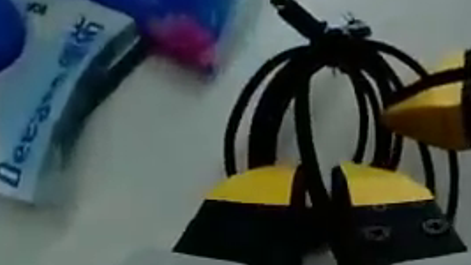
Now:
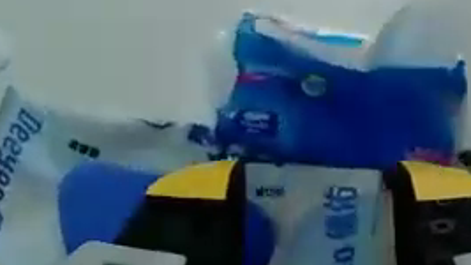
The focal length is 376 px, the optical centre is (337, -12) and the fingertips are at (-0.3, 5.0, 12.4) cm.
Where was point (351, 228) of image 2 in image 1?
[78, 59]
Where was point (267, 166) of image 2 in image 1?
out of view
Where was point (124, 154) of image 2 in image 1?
out of view
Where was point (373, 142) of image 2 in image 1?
out of view
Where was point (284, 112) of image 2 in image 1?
out of view
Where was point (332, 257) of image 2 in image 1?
[51, 81]
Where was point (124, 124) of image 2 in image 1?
out of view
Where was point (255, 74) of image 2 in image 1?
out of view
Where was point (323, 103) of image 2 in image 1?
out of view
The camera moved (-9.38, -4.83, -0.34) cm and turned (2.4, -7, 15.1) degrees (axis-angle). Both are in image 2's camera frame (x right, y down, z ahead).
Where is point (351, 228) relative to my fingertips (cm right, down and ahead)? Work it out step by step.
Same point in image 1: (78, 59)
Lens distortion: too large to triangulate
Depth: about 15.3 cm
Right of the camera: about 0.7 cm
Down from the camera: about 11.5 cm
Offset = (right, down, depth) - fingertips = (0.7, 11.5, 15.3) - (-0.3, 5.0, 12.4) = (1.0, 6.5, 2.9) cm
Between the fingers? no
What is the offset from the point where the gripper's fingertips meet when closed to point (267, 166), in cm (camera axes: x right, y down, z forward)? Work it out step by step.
Same point in image 1: out of view, so can't triangulate
Depth: about 17.6 cm
Right of the camera: about -3.6 cm
Down from the camera: about 9.2 cm
Offset = (right, down, depth) - fingertips = (-3.6, 9.2, 17.6) - (-0.3, 5.0, 12.4) = (-3.3, 4.2, 5.2) cm
Between the fingers? no
